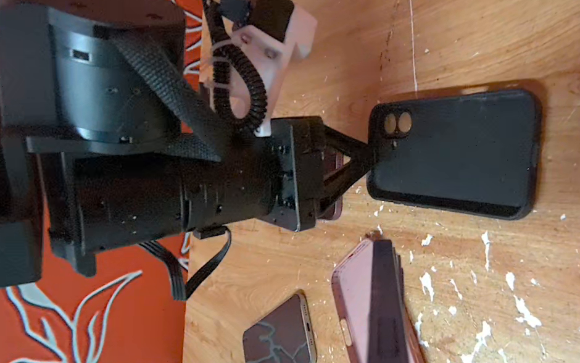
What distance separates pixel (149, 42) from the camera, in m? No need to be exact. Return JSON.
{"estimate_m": 0.19}
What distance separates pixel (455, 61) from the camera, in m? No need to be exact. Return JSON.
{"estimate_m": 0.28}
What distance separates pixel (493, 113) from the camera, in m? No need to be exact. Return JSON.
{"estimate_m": 0.24}
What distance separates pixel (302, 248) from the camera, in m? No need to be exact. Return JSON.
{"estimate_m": 0.45}
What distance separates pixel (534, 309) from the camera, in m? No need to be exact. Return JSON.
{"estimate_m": 0.21}
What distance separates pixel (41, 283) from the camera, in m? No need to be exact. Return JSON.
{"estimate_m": 0.75}
